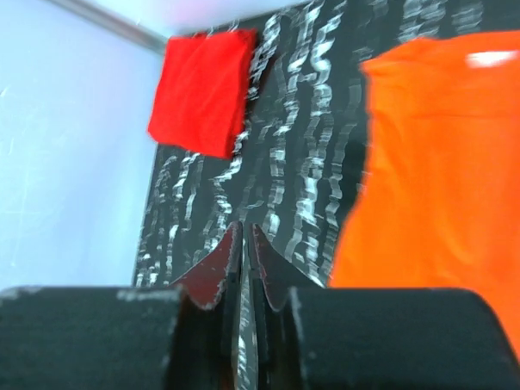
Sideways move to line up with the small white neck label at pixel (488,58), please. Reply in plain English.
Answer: That's 9.5 inches to the right.
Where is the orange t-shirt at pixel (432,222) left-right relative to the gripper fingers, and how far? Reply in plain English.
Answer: Approximately 7.5 inches to the right.
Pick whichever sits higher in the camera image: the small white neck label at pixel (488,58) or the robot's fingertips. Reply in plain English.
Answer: In the camera image, the small white neck label at pixel (488,58) appears higher than the robot's fingertips.
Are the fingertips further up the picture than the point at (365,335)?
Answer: Yes.
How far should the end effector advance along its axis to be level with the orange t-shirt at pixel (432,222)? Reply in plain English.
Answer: 4.4 inches in the pointing direction.
